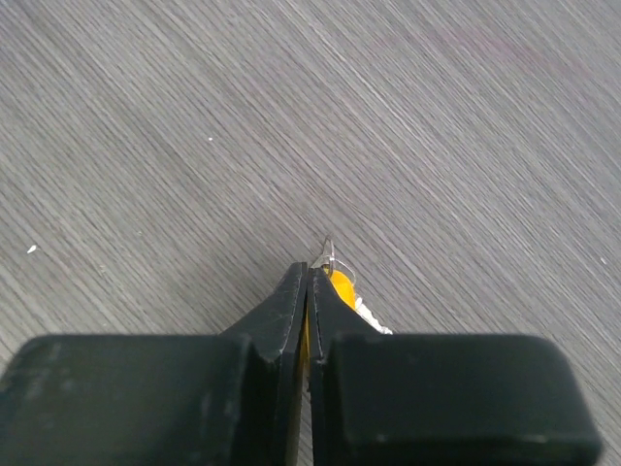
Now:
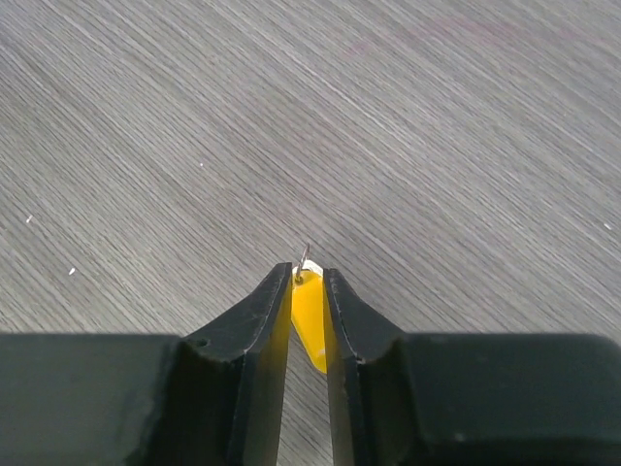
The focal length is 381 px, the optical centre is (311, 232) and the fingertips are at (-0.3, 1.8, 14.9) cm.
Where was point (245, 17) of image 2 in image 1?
out of view
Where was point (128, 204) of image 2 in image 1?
[115, 173]
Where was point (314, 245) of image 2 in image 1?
[333, 248]
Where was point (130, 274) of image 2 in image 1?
[112, 261]
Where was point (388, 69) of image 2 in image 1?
[418, 70]
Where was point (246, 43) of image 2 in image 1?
[271, 9]
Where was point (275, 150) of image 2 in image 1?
[296, 137]
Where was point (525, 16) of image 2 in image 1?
[544, 43]
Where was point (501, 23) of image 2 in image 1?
[523, 46]
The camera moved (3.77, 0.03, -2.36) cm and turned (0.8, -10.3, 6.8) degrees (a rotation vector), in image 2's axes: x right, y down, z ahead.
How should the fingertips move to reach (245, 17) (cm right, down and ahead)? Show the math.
Same point in image 1: out of view, so can't triangulate
Estimated depth ≈ 21.7 cm
Right of the camera ≈ -3.9 cm
Down from the camera ≈ -12.4 cm
From the fingertips = (right, down, depth) − fingertips = (-3.9, -12.4, 21.7) − (-0.3, 1.8, 14.9) = (-3.6, -14.2, 6.8) cm
Between the fingers? no
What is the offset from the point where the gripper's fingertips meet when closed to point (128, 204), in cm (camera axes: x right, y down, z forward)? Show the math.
Same point in image 1: (115, 173)
Lens distortion: small
Without the rotation = (115, 173) rotated by (-0.8, 10.3, -6.8) degrees = (190, 200)
Parallax in x = 190 − 128 = 62 px
Pixels from centre = 190 − 311 = -121 px
Depth = (focal length × move right − pixels from centre × move ahead) / parallax = (381 × 3.77 − (-121) × (-2.36)) / 62 = (1436.37 − 285.56) / 62 = 1150.81 / 62 = 18.6 cm
Right of the camera = (x − centre x) × depth / focal length = (128 − 311) × 18.6 / 381 = -8.9 cm
Down from the camera = (y − centre y) × depth / focal length = (204 − 232) × 18.6 / 381 = -1.4 cm
From the fingertips = (right, down, depth) − fingertips = (-8.9, -1.4, 18.6) − (-0.3, 1.8, 14.9) = (-8.6, -3.2, 3.7) cm
Between the fingers? no
